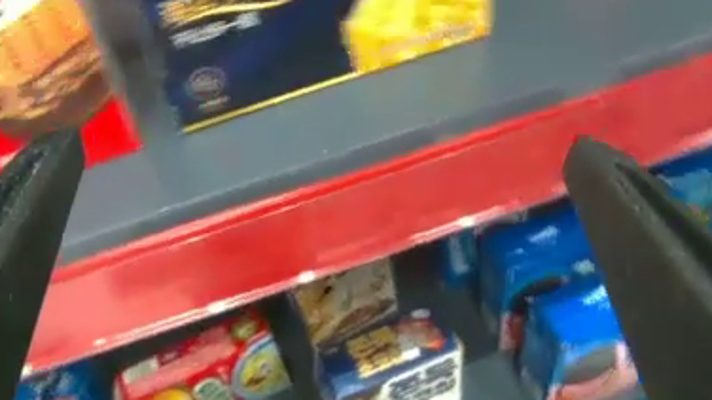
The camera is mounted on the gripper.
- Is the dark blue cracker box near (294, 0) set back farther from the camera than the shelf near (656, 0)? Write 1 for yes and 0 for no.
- 0
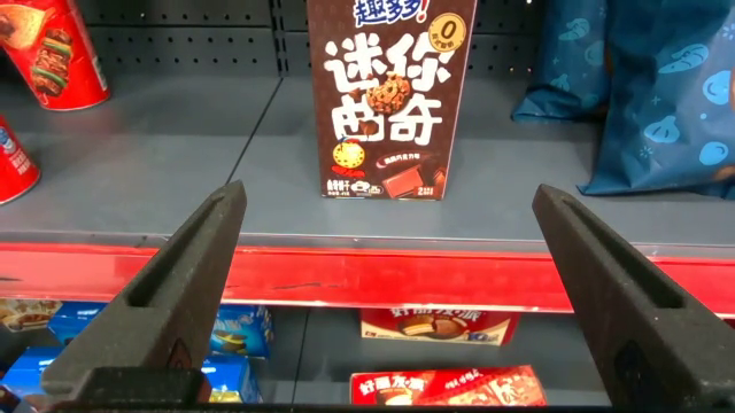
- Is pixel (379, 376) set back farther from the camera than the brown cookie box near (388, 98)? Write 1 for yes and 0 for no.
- 1
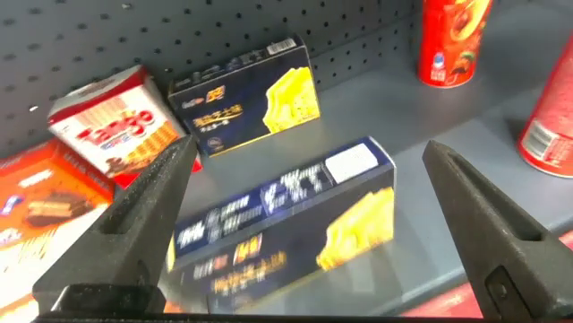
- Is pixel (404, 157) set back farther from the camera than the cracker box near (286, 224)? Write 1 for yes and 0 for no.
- 1
